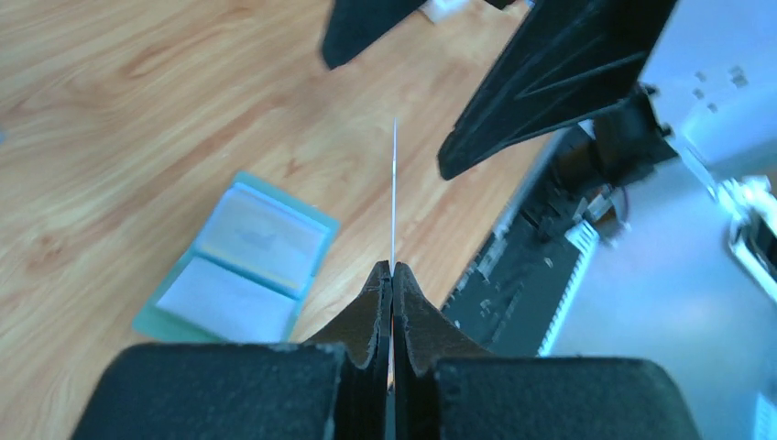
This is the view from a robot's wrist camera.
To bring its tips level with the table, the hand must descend 21.8 cm.
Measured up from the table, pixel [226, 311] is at 2.4 cm.
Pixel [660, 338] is 0.0 cm above the table.
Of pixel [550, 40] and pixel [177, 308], pixel [550, 40] is higher.
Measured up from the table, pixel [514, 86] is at 27.2 cm.
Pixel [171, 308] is 3.8 cm above the table.
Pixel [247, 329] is 2.3 cm above the table.
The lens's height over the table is 35.2 cm.
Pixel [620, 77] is 27.8 cm above the table.
